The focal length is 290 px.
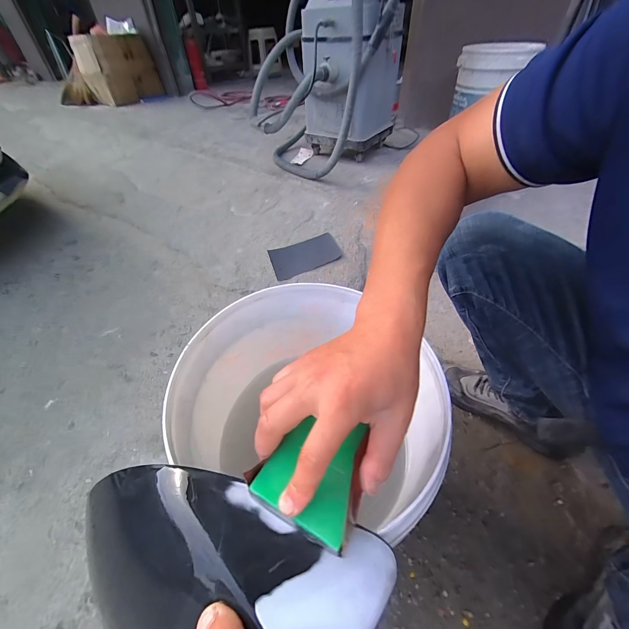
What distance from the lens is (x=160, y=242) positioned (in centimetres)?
114.4

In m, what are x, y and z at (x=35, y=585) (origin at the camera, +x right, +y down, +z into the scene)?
(-0.433, 0.421, 0.445)

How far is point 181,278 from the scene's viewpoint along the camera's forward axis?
0.991m

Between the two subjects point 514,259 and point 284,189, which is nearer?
point 514,259

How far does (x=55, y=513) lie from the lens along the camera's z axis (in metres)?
0.509

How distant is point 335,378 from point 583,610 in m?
0.514

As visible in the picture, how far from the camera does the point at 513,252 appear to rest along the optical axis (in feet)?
1.222

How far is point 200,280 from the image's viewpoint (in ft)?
3.106

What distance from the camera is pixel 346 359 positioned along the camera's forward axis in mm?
209

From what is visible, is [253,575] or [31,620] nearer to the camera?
[253,575]

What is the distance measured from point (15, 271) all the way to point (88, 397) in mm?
700

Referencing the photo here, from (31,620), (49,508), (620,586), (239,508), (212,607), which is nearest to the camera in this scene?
(212,607)

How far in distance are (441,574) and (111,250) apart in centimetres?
136.6

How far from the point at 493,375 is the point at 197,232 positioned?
3.636 ft

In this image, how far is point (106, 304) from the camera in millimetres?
898

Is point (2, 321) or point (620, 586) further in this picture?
point (2, 321)

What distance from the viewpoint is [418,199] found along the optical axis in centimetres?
25.8

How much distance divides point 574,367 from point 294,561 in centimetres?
40.0

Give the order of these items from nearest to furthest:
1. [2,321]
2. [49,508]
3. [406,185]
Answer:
[406,185]
[49,508]
[2,321]

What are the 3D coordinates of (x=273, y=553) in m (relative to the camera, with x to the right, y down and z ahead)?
(-0.028, 0.161, 0.194)

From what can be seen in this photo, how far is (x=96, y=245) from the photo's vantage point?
1.135 meters

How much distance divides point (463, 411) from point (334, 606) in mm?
547

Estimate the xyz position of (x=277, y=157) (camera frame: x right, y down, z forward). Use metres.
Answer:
(-0.183, -0.772, 1.408)
